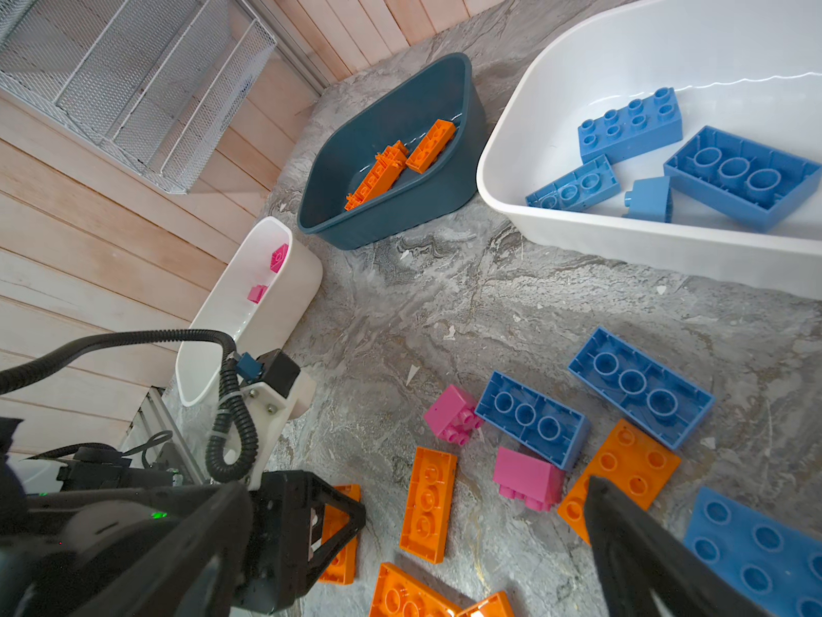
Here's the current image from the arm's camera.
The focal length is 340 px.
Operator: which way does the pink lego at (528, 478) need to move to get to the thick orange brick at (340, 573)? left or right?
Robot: Left
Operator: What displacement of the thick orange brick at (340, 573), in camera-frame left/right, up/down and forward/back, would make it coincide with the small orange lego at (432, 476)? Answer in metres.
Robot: Right 0.07 metres / up 0.08 metres / back 0.01 metres
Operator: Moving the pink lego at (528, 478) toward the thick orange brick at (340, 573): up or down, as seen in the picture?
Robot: Down
